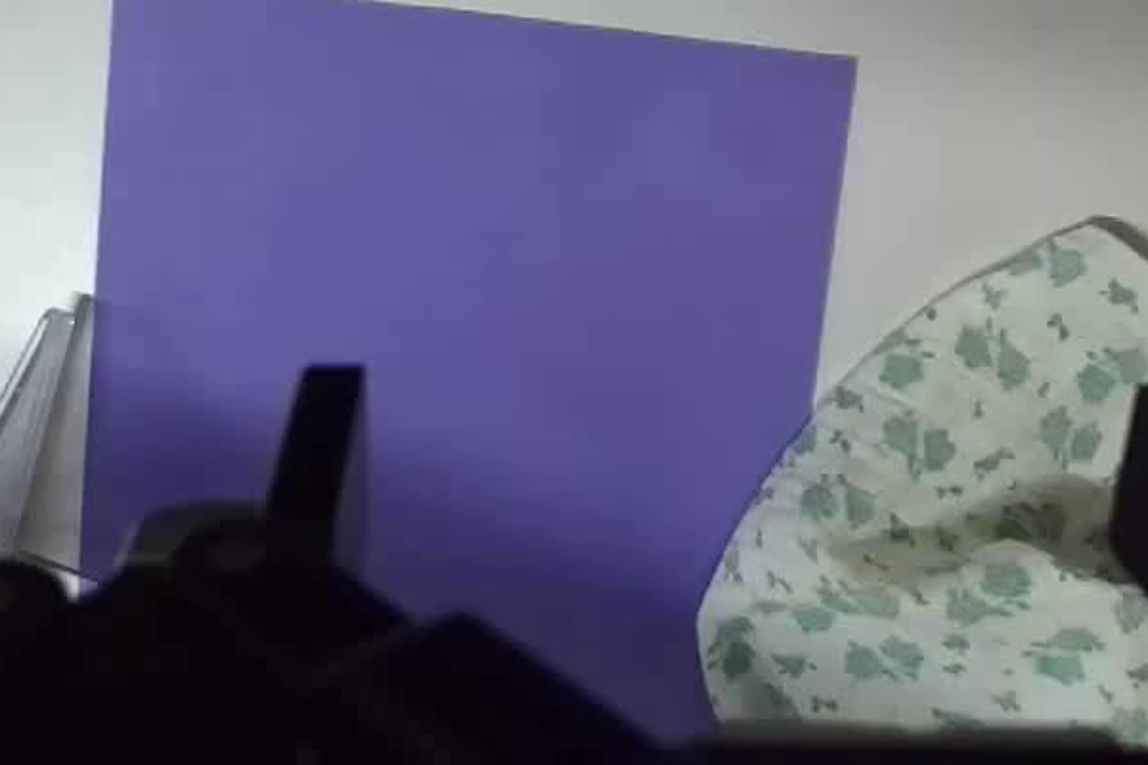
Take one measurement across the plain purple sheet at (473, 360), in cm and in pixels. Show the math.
Real size ≈ 25.4 cm
Edges: (96, 316), (810, 400)
Apparent size = √((810 − 96)² + (400 − 316)²) = 719 px
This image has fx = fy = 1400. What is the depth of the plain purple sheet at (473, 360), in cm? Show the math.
Distance from the camera = focal length × real size / apparent size = 1400 × 25.4 / 719 = 49.5 cm
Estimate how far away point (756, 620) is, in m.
0.475
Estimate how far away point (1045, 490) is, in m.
0.472
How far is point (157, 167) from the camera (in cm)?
49.3
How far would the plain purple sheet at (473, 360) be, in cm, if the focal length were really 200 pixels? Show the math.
Distance from the camera = focal length × real size / apparent size = 200 × 25.4 / 719 = 7.1 cm
